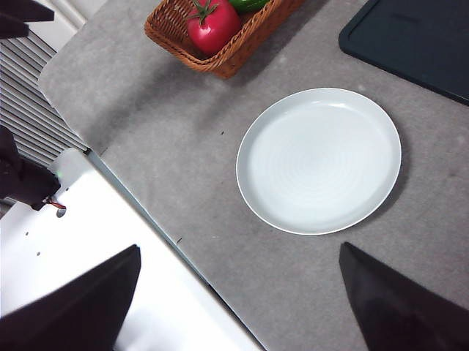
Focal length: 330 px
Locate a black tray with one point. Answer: (410, 36)
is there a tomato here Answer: Yes.
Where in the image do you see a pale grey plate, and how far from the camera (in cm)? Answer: (320, 160), 38.8 centimetres
